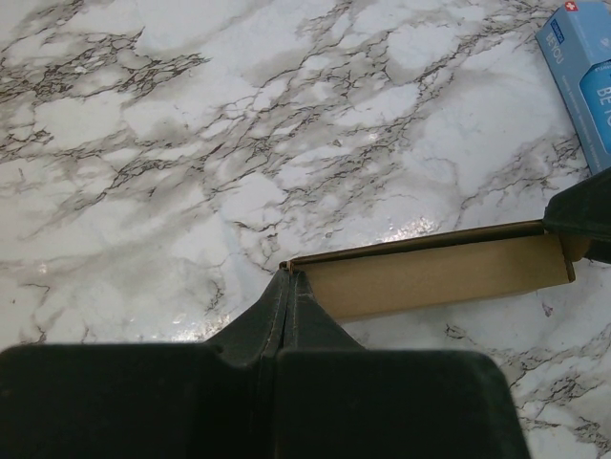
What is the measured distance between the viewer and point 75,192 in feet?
0.79

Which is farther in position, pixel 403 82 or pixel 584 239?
pixel 403 82

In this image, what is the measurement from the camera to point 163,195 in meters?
0.25

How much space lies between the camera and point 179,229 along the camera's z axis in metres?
0.24

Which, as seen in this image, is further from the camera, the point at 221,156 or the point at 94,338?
the point at 221,156

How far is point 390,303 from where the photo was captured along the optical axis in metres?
0.16

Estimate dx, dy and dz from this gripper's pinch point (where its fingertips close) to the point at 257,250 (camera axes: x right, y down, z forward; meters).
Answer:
(-0.026, -0.008, 0.093)

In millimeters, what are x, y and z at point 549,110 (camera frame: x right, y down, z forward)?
(196, -100, 300)

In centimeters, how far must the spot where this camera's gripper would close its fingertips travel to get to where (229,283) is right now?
9.6

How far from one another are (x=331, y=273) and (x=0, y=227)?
8.55 inches

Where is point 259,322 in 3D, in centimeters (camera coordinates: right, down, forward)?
(-1.2, 2.2, 9.3)

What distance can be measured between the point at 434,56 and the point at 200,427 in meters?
0.33

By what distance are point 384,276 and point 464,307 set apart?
11.8 centimetres

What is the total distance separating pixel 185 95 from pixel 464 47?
231 mm

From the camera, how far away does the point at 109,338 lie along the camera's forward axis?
0.22m

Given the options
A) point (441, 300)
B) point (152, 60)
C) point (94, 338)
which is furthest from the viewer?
point (152, 60)

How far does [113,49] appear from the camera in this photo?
277 millimetres

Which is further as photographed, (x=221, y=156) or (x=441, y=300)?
(x=221, y=156)

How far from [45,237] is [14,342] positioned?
0.06 metres

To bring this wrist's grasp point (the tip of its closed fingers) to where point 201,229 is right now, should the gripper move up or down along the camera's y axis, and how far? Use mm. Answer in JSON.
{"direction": "up", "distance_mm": 22}

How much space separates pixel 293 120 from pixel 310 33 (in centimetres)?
8.4

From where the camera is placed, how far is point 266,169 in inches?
10.22

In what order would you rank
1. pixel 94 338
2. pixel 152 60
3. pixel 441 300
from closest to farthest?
1. pixel 441 300
2. pixel 94 338
3. pixel 152 60

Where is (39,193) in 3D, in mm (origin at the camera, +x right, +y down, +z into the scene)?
(-173, -26, 239)

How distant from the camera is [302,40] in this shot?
0.972 ft

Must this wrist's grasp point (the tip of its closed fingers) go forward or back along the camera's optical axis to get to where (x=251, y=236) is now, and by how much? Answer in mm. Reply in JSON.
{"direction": "forward", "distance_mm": 95}

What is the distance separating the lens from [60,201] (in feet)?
0.78
